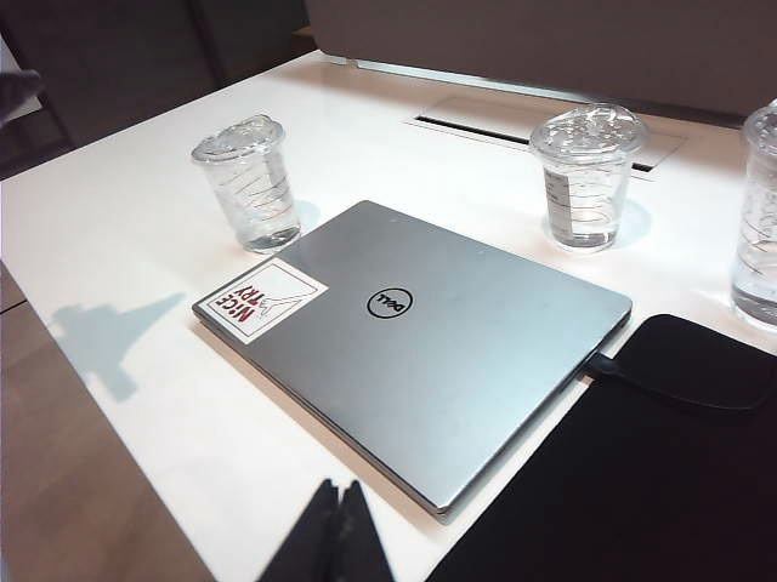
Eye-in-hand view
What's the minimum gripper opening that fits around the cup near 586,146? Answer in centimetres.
7.9 centimetres
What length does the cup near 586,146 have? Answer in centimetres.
12.6 centimetres
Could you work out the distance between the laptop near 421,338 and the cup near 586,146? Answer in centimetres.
20.9 centimetres
